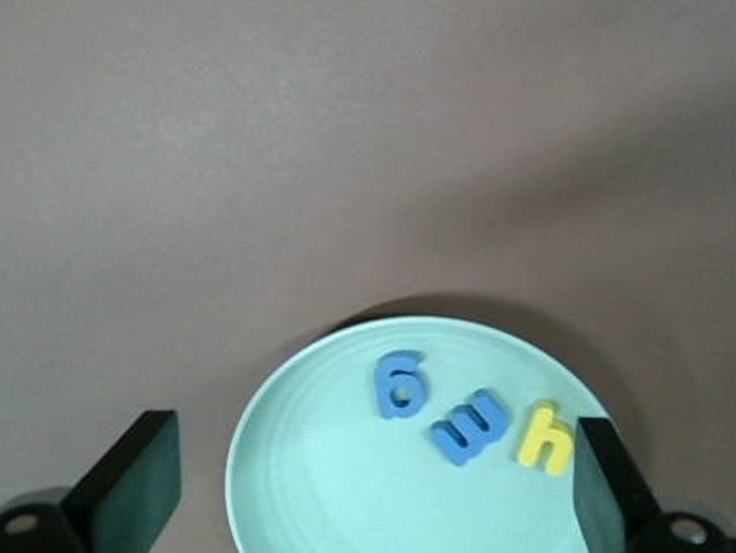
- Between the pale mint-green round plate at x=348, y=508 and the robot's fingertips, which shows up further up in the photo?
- The robot's fingertips are further up in the photo.
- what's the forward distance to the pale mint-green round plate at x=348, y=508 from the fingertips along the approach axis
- The pale mint-green round plate at x=348, y=508 is 18.1 cm ahead.
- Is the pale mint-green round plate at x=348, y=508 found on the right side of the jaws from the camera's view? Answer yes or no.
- no
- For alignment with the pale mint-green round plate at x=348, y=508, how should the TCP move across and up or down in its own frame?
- Aligning the claw with the pale mint-green round plate at x=348, y=508 in the gripper's frame takes 2.8 cm left and 12.0 cm down.
